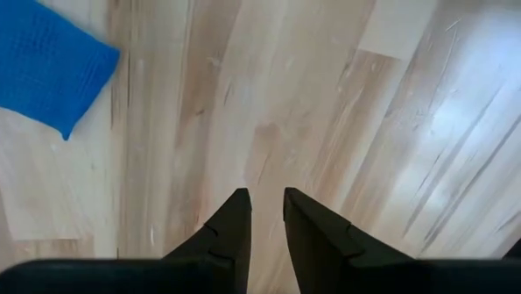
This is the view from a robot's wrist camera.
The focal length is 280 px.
Prompt: Is the gripper to the left of the blue bandage roll in the image?
(A) Yes
(B) No
Response: (B) No

Prompt: How far ahead of your fingertips is the blue bandage roll, counting only the way the gripper faces?
(A) 3.0 cm
(B) 5.0 cm
Response: (A) 3.0 cm

